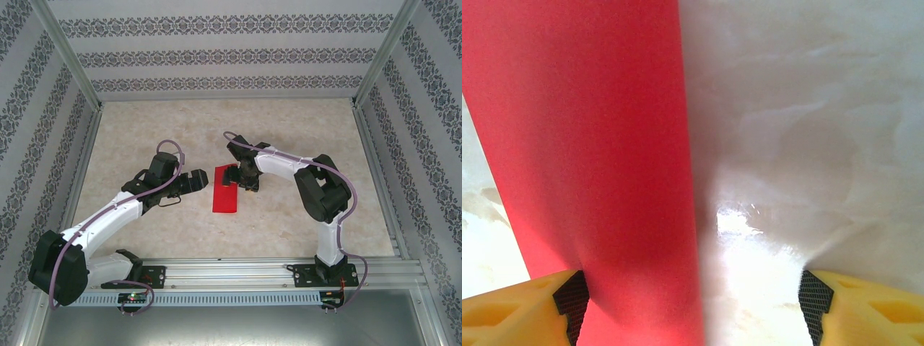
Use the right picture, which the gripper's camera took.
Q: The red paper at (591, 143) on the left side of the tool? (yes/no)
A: Yes
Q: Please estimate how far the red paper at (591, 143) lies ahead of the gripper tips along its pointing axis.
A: 1.0cm
